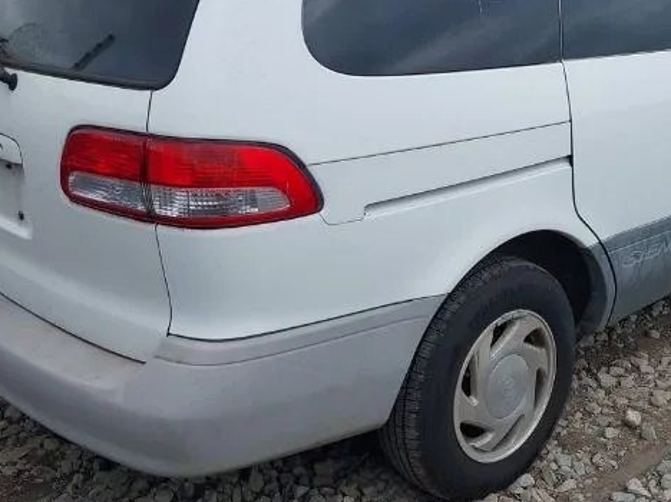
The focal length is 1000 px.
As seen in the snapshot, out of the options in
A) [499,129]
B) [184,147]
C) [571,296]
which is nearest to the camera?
[184,147]

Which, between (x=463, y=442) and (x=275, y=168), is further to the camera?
(x=463, y=442)

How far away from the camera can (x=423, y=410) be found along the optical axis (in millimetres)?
2738

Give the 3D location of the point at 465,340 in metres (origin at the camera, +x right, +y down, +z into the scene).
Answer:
(0.36, 0.25, 2.76)

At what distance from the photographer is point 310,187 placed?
235cm

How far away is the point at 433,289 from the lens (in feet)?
8.64

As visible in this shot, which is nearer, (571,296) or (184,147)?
(184,147)

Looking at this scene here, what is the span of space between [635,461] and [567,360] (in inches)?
16.6

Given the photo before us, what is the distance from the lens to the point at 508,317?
2.89 meters

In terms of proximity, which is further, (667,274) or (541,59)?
(667,274)

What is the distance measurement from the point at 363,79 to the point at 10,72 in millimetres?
927

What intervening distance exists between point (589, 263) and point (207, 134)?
145 cm

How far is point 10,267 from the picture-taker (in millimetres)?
2849

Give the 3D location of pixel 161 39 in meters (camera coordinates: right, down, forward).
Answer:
(-0.40, -0.49, 2.36)

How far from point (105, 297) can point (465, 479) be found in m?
1.16

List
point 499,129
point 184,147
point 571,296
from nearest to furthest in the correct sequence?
point 184,147 < point 499,129 < point 571,296

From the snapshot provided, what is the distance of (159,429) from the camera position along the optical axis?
2389 millimetres

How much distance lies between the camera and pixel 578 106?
2921 mm

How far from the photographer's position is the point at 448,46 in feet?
8.67

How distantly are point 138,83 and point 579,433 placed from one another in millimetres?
1952

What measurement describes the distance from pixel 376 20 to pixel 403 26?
3.4 inches

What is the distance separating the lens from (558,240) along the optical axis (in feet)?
10.2

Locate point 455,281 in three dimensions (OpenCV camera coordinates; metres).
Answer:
(0.32, 0.08, 2.67)
